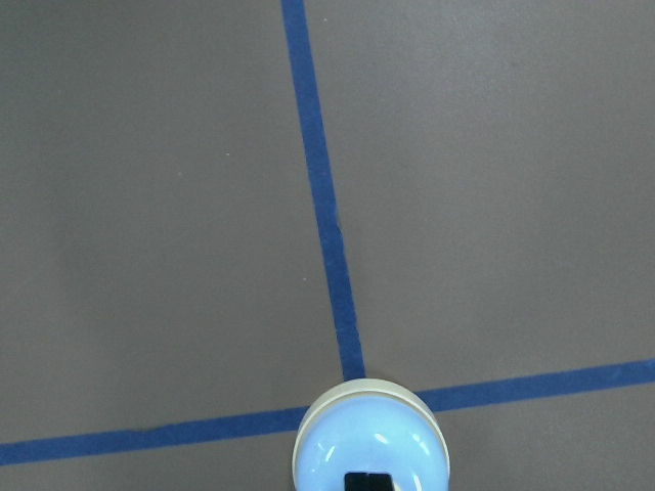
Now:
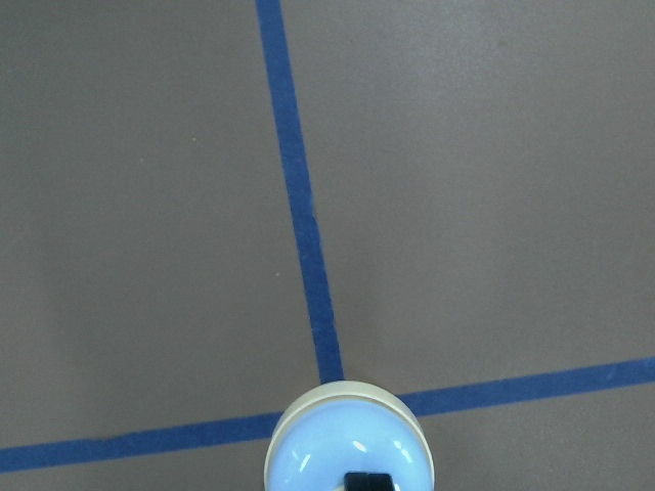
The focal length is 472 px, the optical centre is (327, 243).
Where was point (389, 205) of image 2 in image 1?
[408, 215]
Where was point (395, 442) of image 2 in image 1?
[414, 435]
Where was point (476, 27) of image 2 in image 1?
[490, 49]
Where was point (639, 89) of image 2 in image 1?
[643, 107]
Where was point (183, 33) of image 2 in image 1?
[218, 56]
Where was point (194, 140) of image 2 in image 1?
[228, 155]
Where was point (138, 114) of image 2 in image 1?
[177, 131]
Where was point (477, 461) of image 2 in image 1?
[490, 454]
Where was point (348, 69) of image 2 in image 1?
[370, 89]
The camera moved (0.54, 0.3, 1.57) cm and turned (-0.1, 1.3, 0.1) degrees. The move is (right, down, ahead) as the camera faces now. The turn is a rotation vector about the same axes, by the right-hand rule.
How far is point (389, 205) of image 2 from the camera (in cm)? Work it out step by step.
Match in image 1: (408, 215)
Lens distortion: small
Corrected for the turn = (408, 215) rotated by (0.1, -1.3, -0.1) degrees = (397, 214)
Shift in y = 214 - 205 = 9 px, too small to triangulate
Estimated depth ~ 19.2 cm
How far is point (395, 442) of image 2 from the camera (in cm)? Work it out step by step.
Match in image 1: (414, 435)
Lens distortion: small
Corrected for the turn = (414, 435) rotated by (0.1, -1.3, -0.1) degrees = (403, 433)
Shift in y = 433 - 442 = -9 px, too small to triangulate
Estimated depth ~ 16.5 cm
